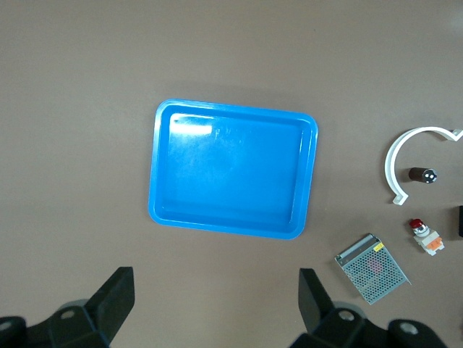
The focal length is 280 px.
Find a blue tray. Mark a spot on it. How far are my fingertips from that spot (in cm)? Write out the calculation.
Where the fingertips would meet: pixel (216, 283), depth ≈ 16.4 cm
Blue tray: pixel (232, 167), depth ≈ 60.9 cm
Forward = object depth - fingertip depth = 60.9 - 16.4 = 44.5 cm
Right of the fingertips ≈ 0.8 cm
Down from the fingertips ≈ -8.4 cm
Distance = √(forward² + right² + down²) = √(44.5² + 0.8² + (-8.4)²) = 45.3 cm
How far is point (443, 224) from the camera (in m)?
0.618
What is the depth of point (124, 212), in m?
0.624
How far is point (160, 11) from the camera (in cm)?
57.6
